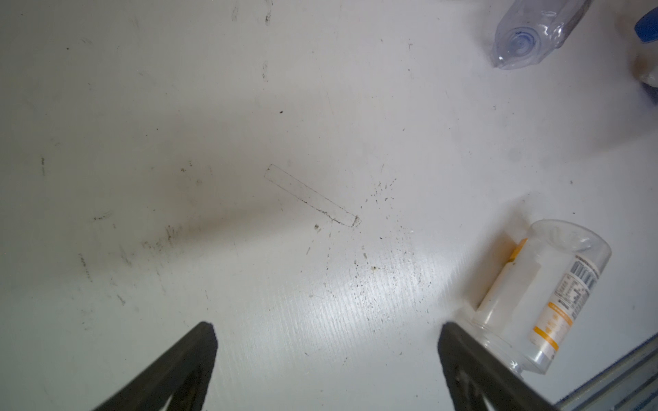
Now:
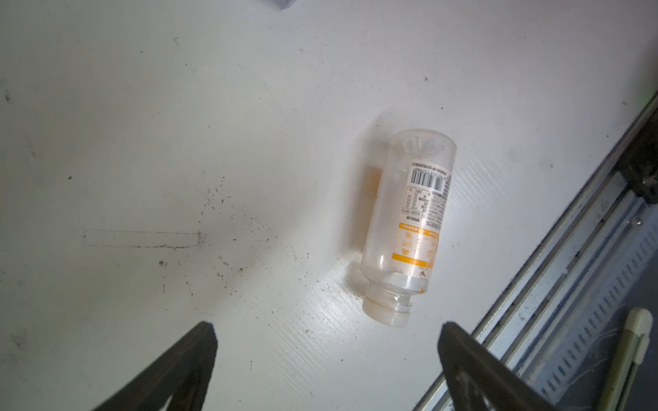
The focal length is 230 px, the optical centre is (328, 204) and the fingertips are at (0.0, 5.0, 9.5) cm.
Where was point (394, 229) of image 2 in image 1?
[541, 305]
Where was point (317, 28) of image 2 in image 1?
[512, 96]
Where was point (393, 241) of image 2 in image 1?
[537, 315]
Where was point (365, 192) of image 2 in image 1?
[493, 253]
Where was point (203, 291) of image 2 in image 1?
[337, 270]
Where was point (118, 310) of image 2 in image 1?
[264, 250]
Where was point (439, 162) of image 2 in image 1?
[596, 264]
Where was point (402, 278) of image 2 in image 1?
[534, 351]
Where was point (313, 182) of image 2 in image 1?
[459, 222]
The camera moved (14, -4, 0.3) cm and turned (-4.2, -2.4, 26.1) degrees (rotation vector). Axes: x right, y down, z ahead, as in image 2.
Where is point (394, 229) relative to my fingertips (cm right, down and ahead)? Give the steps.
Match in image 1: (541, 305)
Lens distortion: small
Without the rotation = (541, 305) rotated by (4.2, 2.4, -26.1) degrees = (576, 182)
Shift in x = 576 - 394 = 182 px
Pixels from centre = 576 - 328 = 248 px
Depth = (focal length * move right - pixels from centre * move ahead) / shift = (230 * 14 - 248 * 0.3) / 182 = (3220 - 74.4) / 182 = 3145.6 / 182 = 17.3 cm
Right of the camera = (x - centre x) * depth / focal length = (394 - 328) * 17.3 / 230 = 5.0 cm
Down from the camera = (y - centre y) * depth / focal length = (229 - 204) * 17.3 / 230 = 1.9 cm
From the fingertips = (right, down, depth) - fingertips = (5.0, 1.9, 17.3) - (0.0, 5.0, 9.5) = (5.0, -3.1, 7.8) cm
Between the fingers? no
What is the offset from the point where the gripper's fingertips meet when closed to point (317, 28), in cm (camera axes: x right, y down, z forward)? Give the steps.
Match in image 1: (512, 96)
Lens distortion: small
Without the rotation = (512, 96) rotated by (4.2, 2.4, -26.1) degrees = (461, -8)
Shift in x = 461 - 317 = 144 px
Pixels from centre = 461 - 328 = 133 px
Depth = (focal length * move right - pixels from centre * move ahead) / shift = (230 * 14 - 133 * 0.3) / 144 = (3220 - 39.9) / 144 = 3180.1 / 144 = 22.1 cm
Right of the camera ≈ -1.0 cm
Down from the camera ≈ -15.9 cm
From the fingertips = (right, down, depth) - fingertips = (-1.0, -15.9, 22.1) - (0.0, 5.0, 9.5) = (-1.0, -20.9, 12.6) cm
Between the fingers? no
